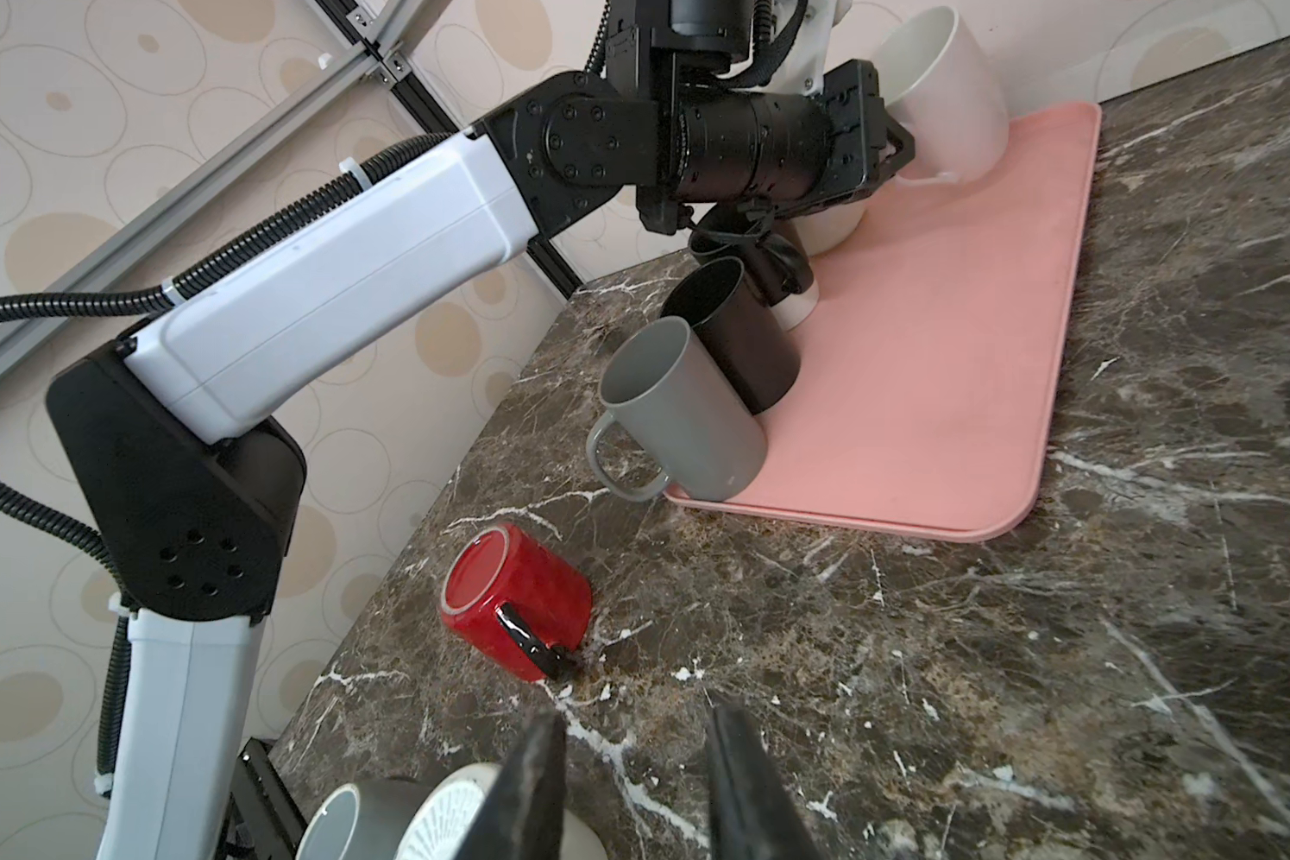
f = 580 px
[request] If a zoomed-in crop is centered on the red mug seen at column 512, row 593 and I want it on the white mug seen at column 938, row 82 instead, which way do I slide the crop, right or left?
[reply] right
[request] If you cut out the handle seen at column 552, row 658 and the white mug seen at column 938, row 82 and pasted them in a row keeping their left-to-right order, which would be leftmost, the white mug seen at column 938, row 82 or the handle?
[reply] the handle
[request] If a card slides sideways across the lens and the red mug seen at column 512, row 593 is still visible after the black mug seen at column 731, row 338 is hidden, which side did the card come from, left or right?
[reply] right
